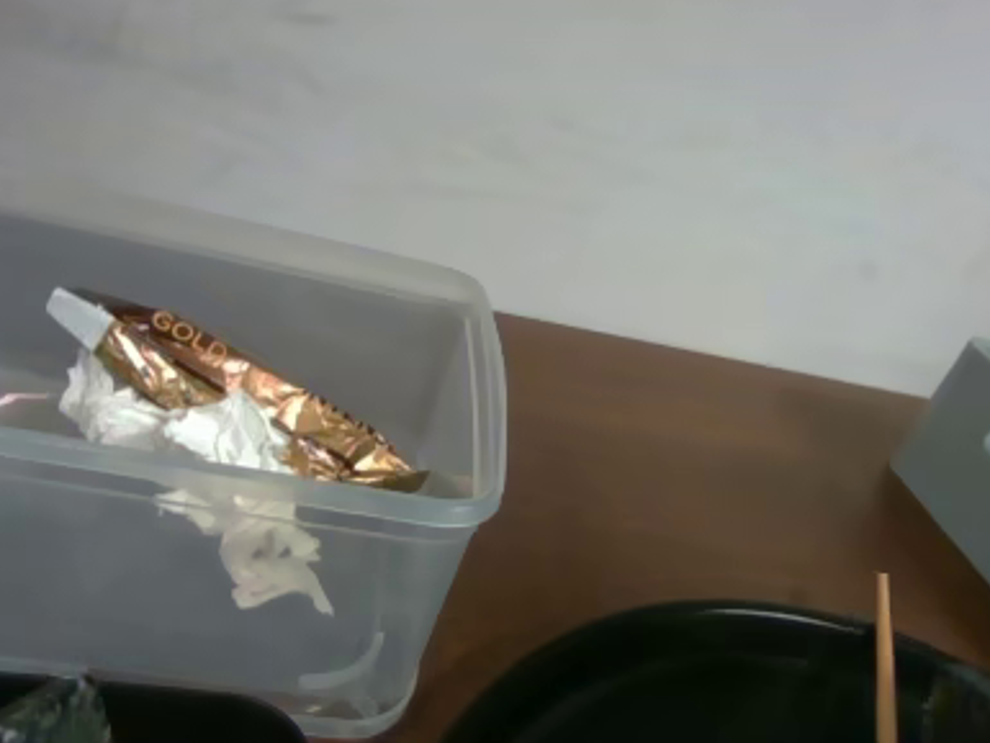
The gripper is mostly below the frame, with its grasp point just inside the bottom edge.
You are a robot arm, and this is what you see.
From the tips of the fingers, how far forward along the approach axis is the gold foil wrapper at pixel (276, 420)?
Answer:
roughly 25.6 centimetres
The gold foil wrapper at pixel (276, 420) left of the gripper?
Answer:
yes
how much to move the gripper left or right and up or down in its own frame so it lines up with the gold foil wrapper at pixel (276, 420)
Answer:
left by 10.7 centimetres, down by 8.7 centimetres
